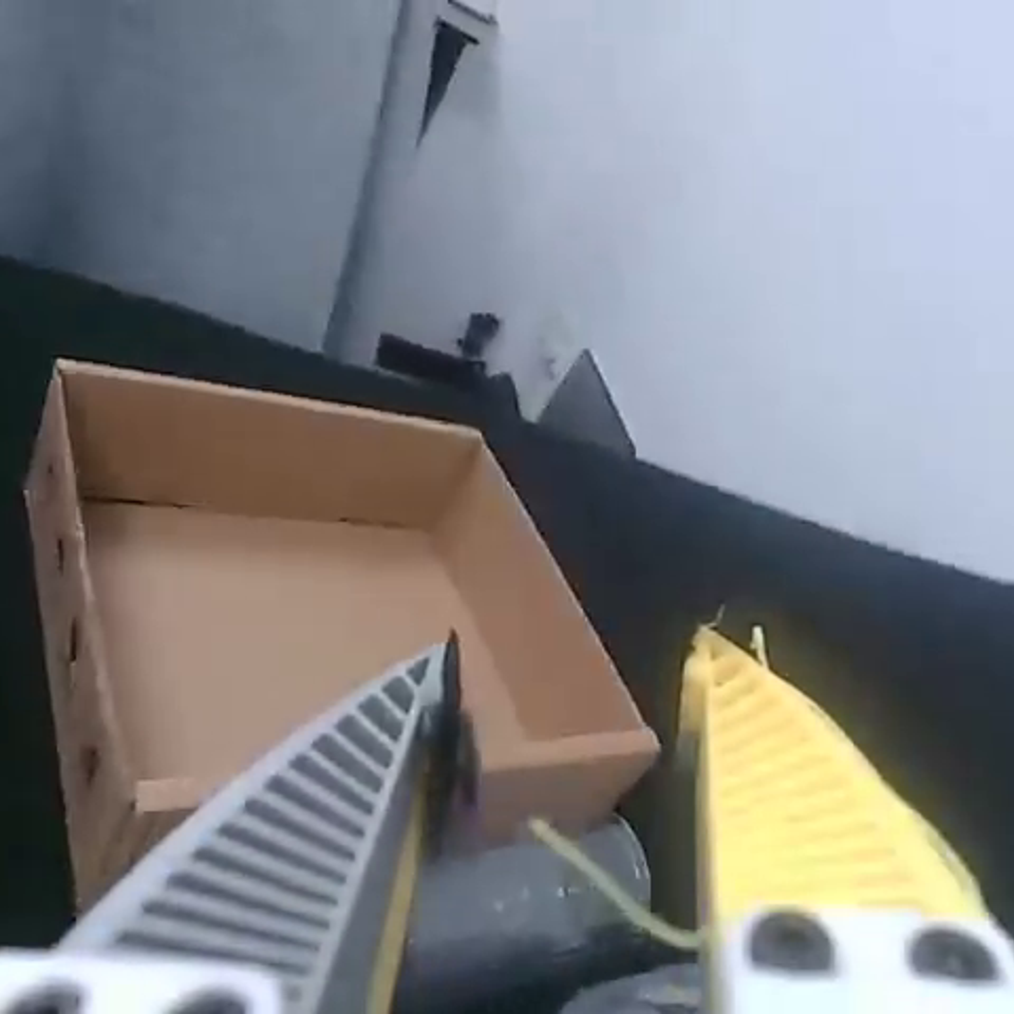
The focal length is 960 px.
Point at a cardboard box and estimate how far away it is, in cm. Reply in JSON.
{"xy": [248, 550], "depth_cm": 35.9}
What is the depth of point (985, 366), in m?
0.851
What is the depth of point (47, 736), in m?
0.264
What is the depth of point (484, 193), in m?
1.602
